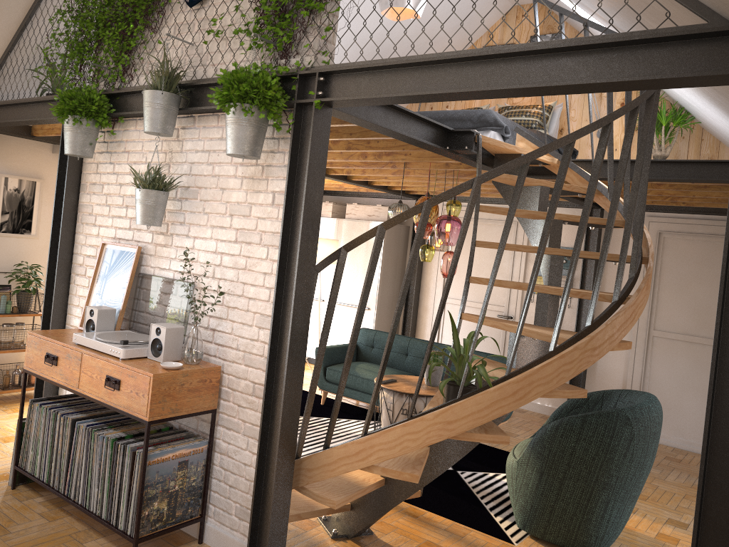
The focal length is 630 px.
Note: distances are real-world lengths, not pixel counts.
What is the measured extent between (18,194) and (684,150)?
657 centimetres

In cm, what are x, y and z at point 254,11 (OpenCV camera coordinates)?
(-58, -125, 335)

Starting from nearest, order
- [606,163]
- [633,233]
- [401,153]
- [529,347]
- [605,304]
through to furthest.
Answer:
1. [529,347]
2. [633,233]
3. [606,163]
4. [401,153]
5. [605,304]

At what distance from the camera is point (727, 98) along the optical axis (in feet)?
11.5

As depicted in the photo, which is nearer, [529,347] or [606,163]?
[529,347]

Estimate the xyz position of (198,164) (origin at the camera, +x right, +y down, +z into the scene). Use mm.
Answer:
(-959, -474, 3656)

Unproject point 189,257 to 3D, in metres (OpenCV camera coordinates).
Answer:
(-1.02, 0.06, 3.66)

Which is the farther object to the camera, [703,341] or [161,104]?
[703,341]

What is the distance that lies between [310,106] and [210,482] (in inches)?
81.9

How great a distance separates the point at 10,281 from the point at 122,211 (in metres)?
2.56

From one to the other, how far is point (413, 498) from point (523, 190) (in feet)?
7.04

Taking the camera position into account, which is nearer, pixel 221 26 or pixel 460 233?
pixel 460 233

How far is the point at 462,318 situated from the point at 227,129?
5.97 feet

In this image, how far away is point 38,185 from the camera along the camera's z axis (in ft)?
20.1

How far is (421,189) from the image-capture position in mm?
7247

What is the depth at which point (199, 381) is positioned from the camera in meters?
3.28

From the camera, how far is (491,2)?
740 centimetres

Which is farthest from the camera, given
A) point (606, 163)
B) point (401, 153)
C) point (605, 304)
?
point (605, 304)

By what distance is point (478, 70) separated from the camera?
2573mm

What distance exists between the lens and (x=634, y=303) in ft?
10.6

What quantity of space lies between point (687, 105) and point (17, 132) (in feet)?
19.8

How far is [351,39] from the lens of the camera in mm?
6872

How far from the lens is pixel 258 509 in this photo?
3.13m
